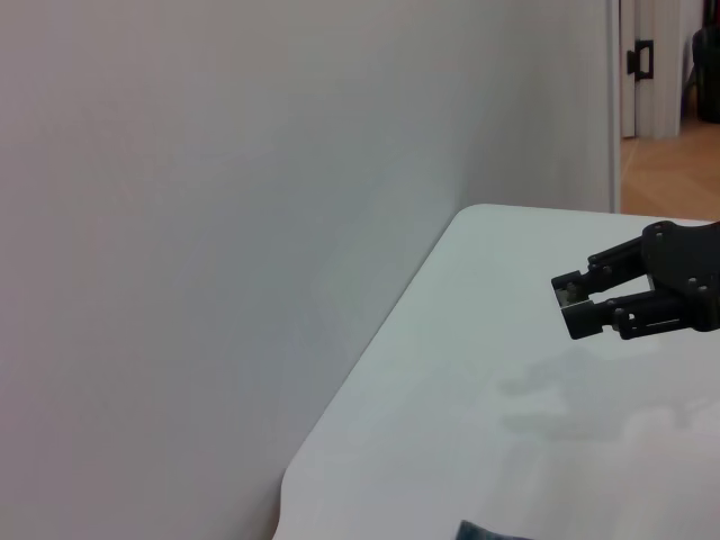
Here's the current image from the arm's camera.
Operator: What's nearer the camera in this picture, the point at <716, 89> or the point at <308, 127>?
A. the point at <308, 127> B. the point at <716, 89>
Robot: A. the point at <308, 127>
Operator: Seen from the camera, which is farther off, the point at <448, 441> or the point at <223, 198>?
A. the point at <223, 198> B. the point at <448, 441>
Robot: B. the point at <448, 441>
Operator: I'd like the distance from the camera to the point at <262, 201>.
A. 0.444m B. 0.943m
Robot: A. 0.444m
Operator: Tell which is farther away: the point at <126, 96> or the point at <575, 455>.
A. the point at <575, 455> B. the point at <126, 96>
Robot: A. the point at <575, 455>
